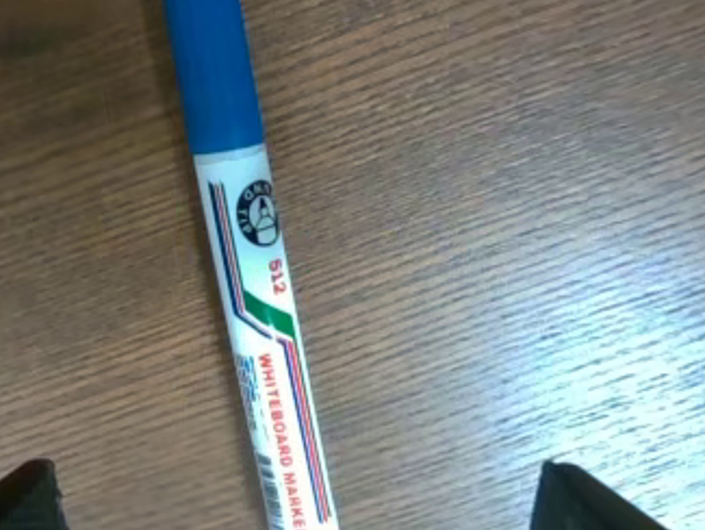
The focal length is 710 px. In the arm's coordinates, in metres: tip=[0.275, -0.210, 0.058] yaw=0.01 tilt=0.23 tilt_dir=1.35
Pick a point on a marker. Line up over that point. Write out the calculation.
Marker: pixel (202, 7)
Going straight down, the gripper lands at: (291, 349)
Error right in the picture ~ -0.016 m
Error up in the picture ~ 0.068 m
Picture right, in the arm's axes = (cos(yaw), sin(yaw)) = (cos(0.01), sin(0.01)) = (1.000, 0.010)
Picture up, in the arm's axes = (-sin(yaw), cos(yaw)) = (-0.010, 1.000)
Move = error right * picture right + error up * picture up = -0.016 * (1.000, 0.010) + 0.068 * (-0.010, 1.000) = (-0.017, 0.068) m
Goal = tip + move = (0.275, -0.210) + (-0.017, 0.068) = (0.258, -0.142) m
Distance to move = sqrt((-0.017)**2 + 0.068**2) = 0.070 m
Lined up to begin with (within 0.02 m)? 0.070 >= 0.02, so no
